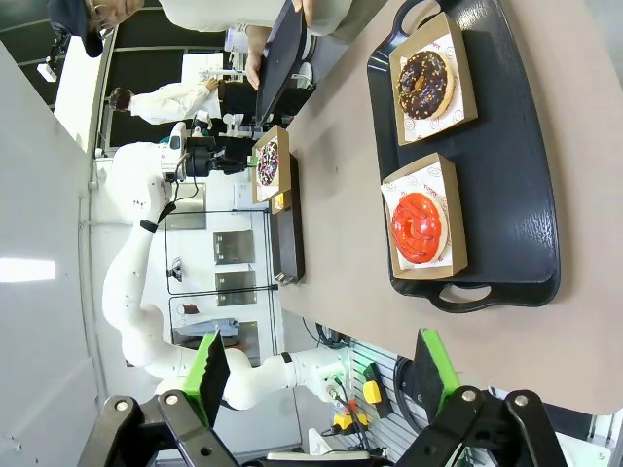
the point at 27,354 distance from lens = 1.908 m
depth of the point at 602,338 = 0.228 m
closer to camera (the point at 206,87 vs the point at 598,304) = the point at 598,304
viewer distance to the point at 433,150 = 0.437 m
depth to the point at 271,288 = 4.244 m
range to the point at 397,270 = 0.469 m
